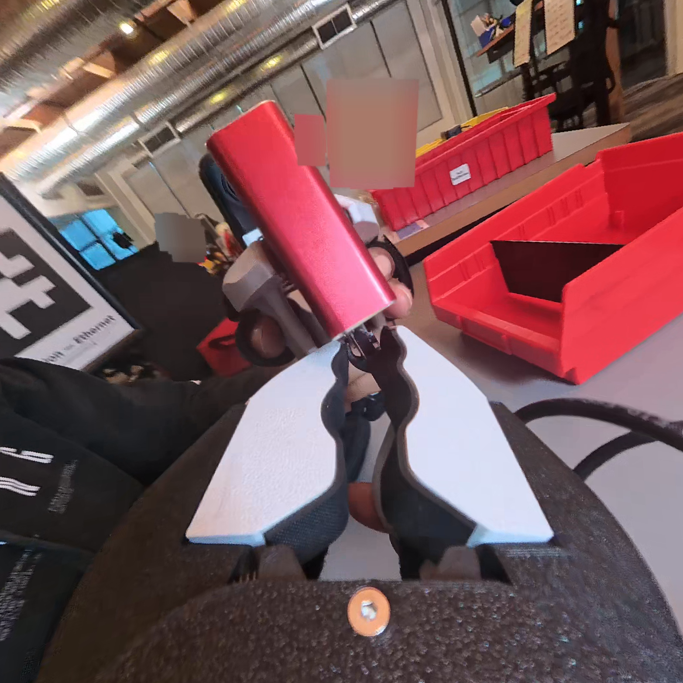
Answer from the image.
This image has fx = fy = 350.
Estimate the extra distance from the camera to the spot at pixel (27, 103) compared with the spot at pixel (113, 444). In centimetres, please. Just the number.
344.8
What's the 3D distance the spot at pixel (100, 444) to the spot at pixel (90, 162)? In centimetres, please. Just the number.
657.4
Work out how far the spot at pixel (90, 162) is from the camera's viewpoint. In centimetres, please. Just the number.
546.4
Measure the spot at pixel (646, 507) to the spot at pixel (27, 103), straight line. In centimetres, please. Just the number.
532.5
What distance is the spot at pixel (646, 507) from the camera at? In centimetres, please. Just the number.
18.6
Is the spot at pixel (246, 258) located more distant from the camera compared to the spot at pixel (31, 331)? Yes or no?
no
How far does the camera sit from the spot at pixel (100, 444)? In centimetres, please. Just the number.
35.2
